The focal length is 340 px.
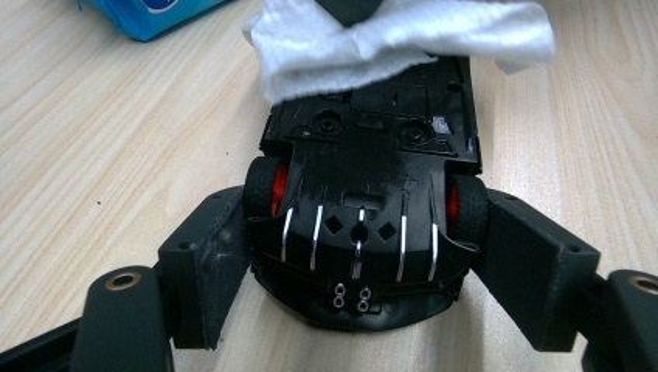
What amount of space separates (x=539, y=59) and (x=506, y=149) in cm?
4.8

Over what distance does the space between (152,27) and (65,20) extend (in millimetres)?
78

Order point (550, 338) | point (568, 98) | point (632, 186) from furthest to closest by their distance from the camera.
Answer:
point (568, 98) > point (632, 186) > point (550, 338)

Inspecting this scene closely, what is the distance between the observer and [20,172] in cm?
14.9

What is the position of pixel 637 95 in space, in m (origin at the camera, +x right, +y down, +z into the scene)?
(0.138, -0.041, 0.150)

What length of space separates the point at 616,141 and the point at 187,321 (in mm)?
169

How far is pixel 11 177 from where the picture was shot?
0.484ft

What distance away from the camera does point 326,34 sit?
0.350ft

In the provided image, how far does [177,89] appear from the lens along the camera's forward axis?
6.80 inches

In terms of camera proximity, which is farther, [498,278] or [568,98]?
[568,98]

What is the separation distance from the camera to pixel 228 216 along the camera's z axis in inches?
3.05

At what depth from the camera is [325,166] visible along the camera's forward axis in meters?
0.086

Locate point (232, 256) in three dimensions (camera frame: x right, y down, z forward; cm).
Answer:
(-2.3, 1.6, 7.9)

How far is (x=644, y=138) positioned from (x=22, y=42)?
332 mm

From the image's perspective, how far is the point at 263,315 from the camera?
109 millimetres

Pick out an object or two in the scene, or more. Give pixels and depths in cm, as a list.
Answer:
- white crumpled wet wipe (404,39): 10.1 cm

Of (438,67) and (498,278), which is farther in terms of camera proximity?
(438,67)

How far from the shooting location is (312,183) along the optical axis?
0.274 ft
